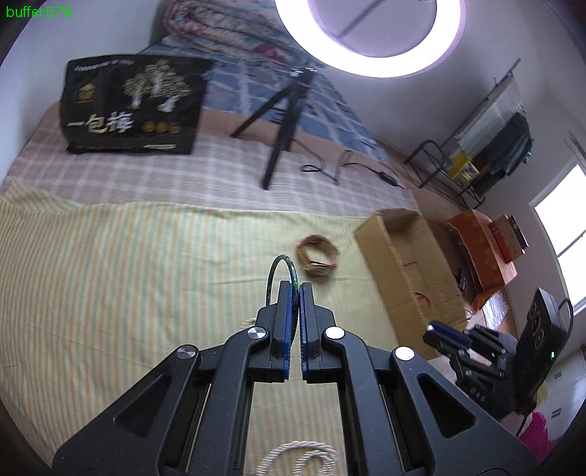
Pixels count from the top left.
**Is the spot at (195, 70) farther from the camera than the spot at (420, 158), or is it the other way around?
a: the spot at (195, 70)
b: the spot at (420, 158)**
b

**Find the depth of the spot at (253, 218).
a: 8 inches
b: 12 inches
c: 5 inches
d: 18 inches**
b

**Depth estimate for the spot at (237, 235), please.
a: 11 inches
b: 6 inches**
a

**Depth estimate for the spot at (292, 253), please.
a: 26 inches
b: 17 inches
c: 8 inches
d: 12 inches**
d

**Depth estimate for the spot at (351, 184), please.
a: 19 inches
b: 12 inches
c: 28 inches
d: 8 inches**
a

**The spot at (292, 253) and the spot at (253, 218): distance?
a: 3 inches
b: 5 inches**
a

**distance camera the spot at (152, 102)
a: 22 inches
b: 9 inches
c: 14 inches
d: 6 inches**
b

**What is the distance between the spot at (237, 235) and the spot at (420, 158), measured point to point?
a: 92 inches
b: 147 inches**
a

